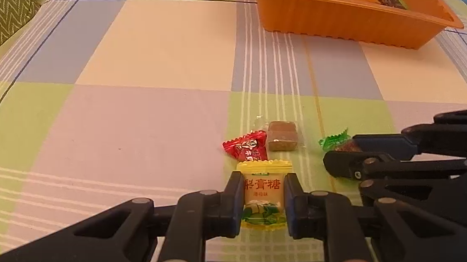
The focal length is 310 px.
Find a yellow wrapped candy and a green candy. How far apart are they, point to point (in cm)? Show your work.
Yellow wrapped candy: pixel (262, 192), depth ~ 13.8 cm
Green candy: pixel (334, 141), depth ~ 22.5 cm
Difference in the image plane ~ 5.4 cm
Depth difference = 22.5 - 13.8 = 8.7 cm
Total distance = sqrt(difference in the image plane**2 + depth difference**2) = sqrt(5.4**2 + 8.7**2) = 10.2 cm
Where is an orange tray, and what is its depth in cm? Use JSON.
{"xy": [339, 25], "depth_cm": 33.2}
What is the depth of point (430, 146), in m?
0.180
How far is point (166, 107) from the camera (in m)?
0.244
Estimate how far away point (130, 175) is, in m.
0.194
